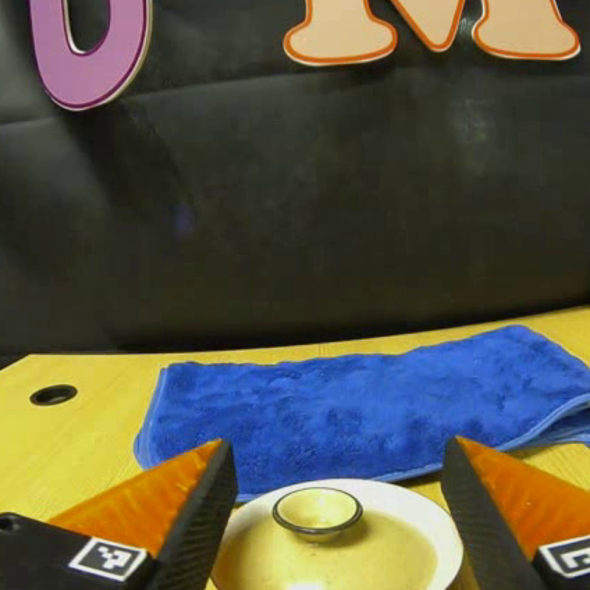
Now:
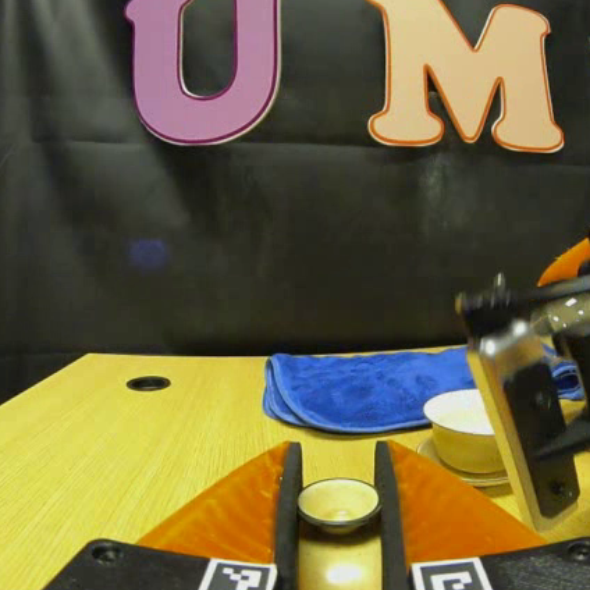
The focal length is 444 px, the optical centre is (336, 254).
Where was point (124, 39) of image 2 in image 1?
[23, 12]
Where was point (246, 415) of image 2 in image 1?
[119, 441]
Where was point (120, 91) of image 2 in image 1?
[24, 66]
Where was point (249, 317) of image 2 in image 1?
[192, 302]
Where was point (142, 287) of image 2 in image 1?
[64, 279]
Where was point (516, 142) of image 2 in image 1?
[511, 47]
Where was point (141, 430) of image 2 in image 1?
[3, 456]
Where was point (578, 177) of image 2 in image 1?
out of view
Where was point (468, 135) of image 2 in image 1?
[436, 42]
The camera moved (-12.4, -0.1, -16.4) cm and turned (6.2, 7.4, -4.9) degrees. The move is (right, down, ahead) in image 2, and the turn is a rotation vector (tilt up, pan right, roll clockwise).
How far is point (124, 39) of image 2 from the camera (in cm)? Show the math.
In image 1: (23, 12)
Lens distortion: too large to triangulate
Estimated depth ≈ 55.4 cm
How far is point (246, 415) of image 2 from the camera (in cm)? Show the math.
In image 1: (119, 441)
Lens distortion: too large to triangulate
Estimated depth ≈ 39.3 cm
